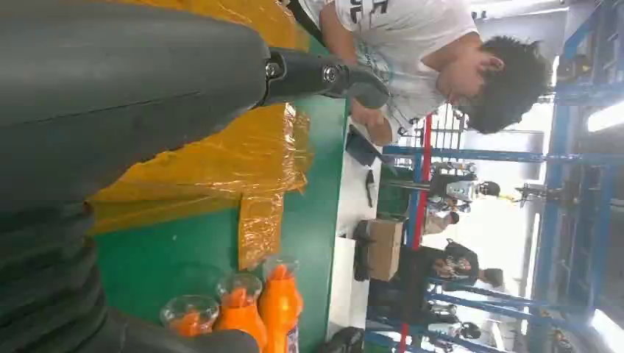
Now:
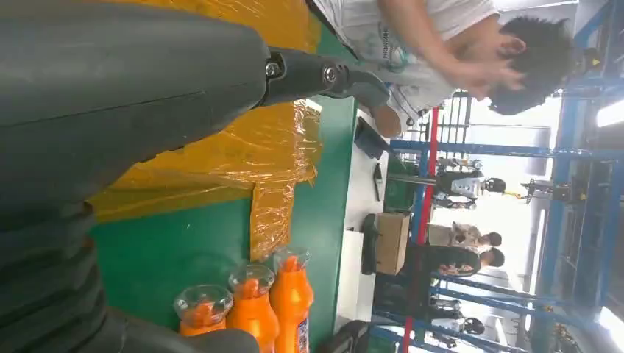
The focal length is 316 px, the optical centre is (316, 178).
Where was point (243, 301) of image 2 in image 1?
[231, 310]
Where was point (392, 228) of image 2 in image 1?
[385, 234]
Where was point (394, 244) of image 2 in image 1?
[387, 250]
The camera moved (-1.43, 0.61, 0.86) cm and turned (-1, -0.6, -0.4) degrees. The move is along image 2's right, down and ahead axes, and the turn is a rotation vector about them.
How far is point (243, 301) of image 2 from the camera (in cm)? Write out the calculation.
In image 1: (231, 310)
Lens distortion: small
Without the rotation = (231, 310) rotated by (1, 0.6, 0.4) degrees = (234, 303)
Parallax in x = 234 − 243 = -9 px, too small to triangulate
Depth ≈ 39.1 cm
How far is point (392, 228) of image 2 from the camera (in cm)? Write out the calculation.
In image 1: (385, 234)
Lens distortion: small
Without the rotation = (385, 234) rotated by (1, 0.6, 0.4) degrees = (388, 229)
Parallax in x = 388 − 392 = -4 px, too small to triangulate
Depth ≈ 113.5 cm
